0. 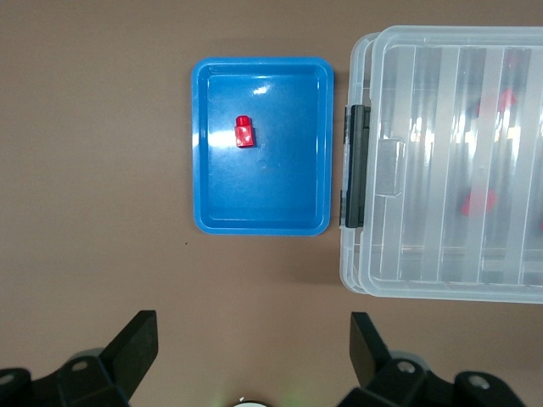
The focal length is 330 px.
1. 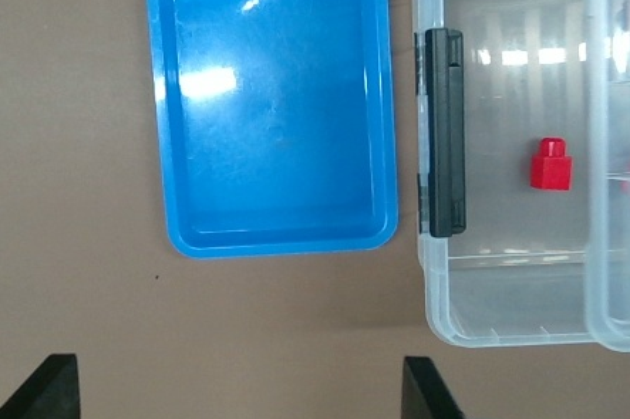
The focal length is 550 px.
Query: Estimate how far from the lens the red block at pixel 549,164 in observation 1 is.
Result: Looks like 60.3 cm.
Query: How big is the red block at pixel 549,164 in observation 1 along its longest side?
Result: That's around 5.9 cm.
